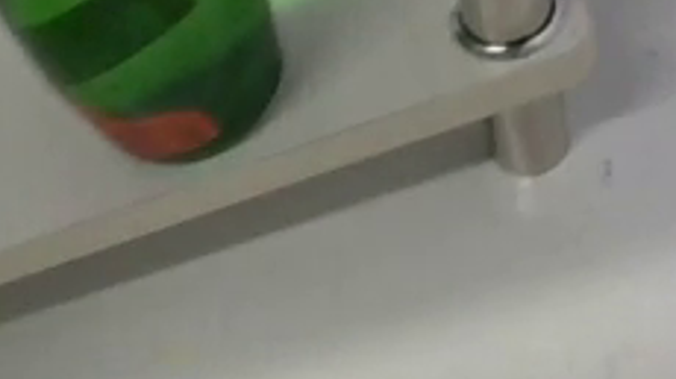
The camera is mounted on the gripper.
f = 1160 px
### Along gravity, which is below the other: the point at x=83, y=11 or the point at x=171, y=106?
the point at x=171, y=106

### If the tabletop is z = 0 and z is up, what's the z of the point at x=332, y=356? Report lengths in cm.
0.0cm

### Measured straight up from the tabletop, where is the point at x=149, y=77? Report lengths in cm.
11.1cm

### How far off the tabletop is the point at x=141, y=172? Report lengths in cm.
6.5cm

